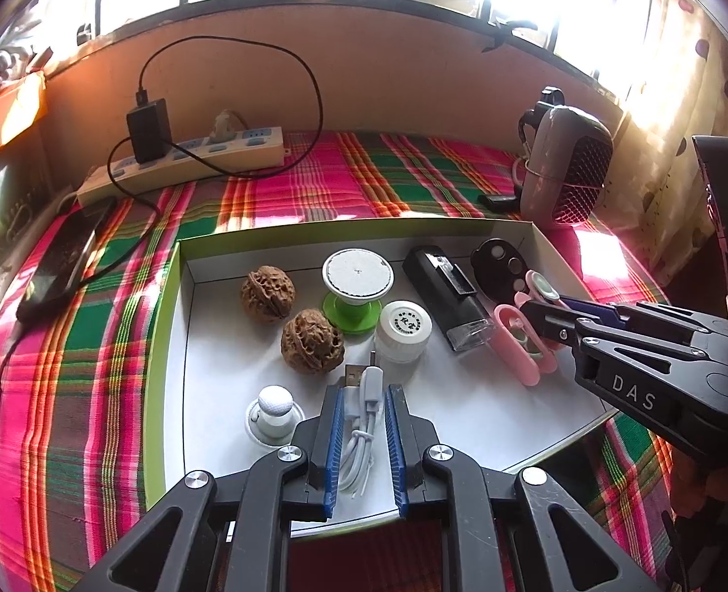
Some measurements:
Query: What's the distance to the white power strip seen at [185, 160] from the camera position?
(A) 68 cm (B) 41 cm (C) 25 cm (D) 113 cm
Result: (C) 25 cm
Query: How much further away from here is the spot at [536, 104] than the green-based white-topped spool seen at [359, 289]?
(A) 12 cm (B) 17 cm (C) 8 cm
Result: (C) 8 cm
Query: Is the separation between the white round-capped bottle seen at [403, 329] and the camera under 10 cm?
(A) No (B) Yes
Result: (A) No
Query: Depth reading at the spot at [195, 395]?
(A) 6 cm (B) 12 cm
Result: (B) 12 cm
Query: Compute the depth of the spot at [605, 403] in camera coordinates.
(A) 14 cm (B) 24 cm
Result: (A) 14 cm
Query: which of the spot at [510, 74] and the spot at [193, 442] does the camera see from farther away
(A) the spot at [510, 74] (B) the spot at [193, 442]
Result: (A) the spot at [510, 74]
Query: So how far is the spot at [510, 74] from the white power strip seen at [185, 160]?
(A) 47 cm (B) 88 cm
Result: (A) 47 cm
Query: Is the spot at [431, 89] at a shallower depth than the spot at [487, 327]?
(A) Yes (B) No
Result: (B) No
